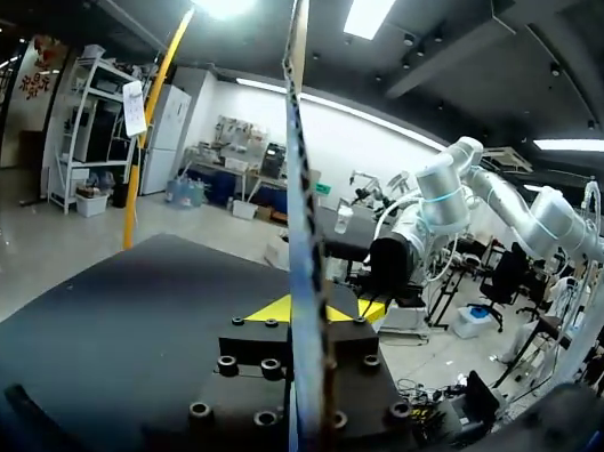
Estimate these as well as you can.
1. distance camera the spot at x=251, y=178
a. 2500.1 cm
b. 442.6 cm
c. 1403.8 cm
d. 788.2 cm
b
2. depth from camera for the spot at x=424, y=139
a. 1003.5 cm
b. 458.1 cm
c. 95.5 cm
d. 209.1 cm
b
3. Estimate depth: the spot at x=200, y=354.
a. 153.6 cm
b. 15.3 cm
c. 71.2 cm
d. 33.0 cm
d
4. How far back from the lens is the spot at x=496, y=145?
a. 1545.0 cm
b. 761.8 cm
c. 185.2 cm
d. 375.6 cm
d
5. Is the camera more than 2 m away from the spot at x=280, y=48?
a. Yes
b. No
a
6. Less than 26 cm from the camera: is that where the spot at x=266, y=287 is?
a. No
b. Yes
a
